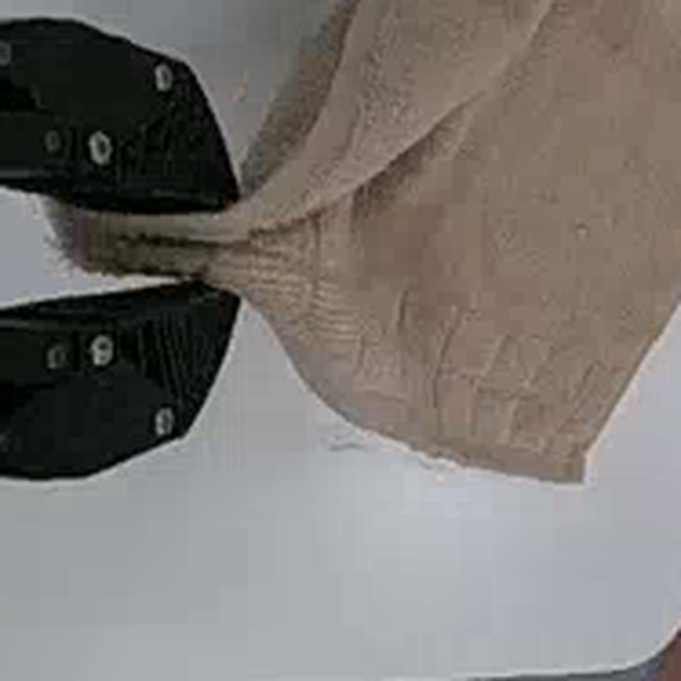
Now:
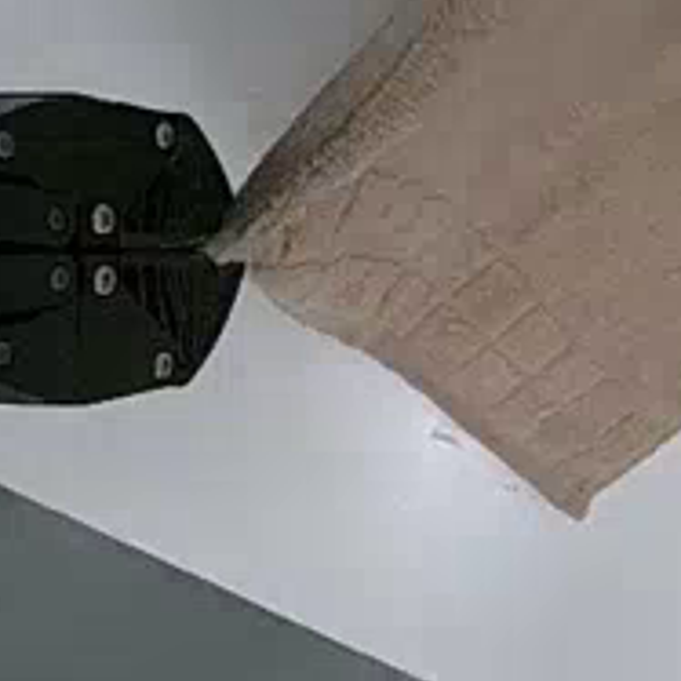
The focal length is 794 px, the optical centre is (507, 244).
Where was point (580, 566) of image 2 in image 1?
[550, 506]
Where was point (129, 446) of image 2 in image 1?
[6, 605]
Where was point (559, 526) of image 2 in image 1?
[510, 479]
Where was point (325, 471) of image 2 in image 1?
[242, 534]
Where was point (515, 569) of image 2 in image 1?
[486, 538]
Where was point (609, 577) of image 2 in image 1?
[583, 503]
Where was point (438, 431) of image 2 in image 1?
[342, 443]
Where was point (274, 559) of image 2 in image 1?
[232, 640]
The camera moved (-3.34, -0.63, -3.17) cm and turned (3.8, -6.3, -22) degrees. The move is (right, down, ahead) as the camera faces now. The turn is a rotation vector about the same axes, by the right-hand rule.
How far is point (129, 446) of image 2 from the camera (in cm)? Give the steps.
In image 1: (6, 605)
Lens distortion: small
Without the rotation = (6, 605) rotated by (-3.8, 6.3, 22) degrees = (8, 451)
Parallax in x = 8 − 129 = -121 px
Pixels from centre = 8 − 507 = -499 px
Depth = (focal length × move right − pixels from centre × move ahead) / parallax = (794 × (-3.34) − (-499) × (-3.17)) / (-121) = (-2651.96 − 1581.83) / (-121) = -4233.79 / (-121) = 35.0 cm
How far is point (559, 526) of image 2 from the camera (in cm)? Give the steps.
In image 1: (510, 479)
Lens distortion: small
Without the rotation = (510, 479) rotated by (-3.8, 6.3, 22) degrees = (496, 537)
Parallax in x = 496 − 559 = -63 px
Pixels from centre = 496 − 507 = -11 px
Depth = (focal length × move right − pixels from centre × move ahead) / parallax = (794 × (-3.34) − (-11) × (-3.17)) / (-63) = (-2651.96 − 34.87) / (-63) = -2686.83 / (-63) = 42.6 cm
